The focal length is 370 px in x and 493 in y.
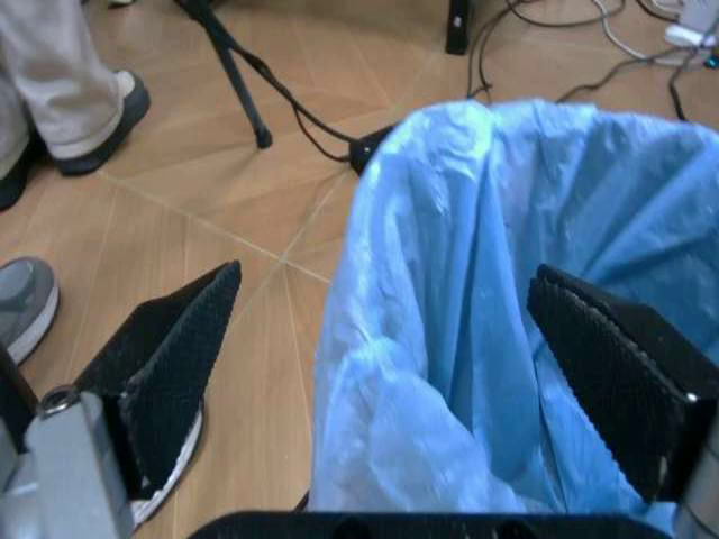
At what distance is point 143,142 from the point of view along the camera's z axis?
0.759m

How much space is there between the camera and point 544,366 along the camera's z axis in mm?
302

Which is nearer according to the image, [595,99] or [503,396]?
[503,396]

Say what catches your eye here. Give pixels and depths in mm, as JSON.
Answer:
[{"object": "trash bin", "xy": [494, 304], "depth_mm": 255}]

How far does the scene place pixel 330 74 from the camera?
88.0 centimetres

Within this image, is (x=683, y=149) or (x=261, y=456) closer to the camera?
(x=683, y=149)

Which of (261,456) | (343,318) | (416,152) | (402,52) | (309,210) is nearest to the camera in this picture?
(343,318)

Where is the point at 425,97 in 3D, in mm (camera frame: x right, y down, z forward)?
(144, -280, 787)

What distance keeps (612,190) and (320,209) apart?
426 mm

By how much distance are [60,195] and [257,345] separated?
50.8 centimetres

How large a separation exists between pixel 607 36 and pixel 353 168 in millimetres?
733

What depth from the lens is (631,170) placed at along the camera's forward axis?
0.216 m

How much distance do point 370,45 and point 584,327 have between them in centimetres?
98.8

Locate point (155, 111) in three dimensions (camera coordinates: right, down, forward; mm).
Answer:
(-470, -273, 834)

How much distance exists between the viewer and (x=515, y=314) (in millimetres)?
255

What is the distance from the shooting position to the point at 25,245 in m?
0.588

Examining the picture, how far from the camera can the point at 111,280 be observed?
1.736 feet

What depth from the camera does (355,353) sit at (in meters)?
0.132
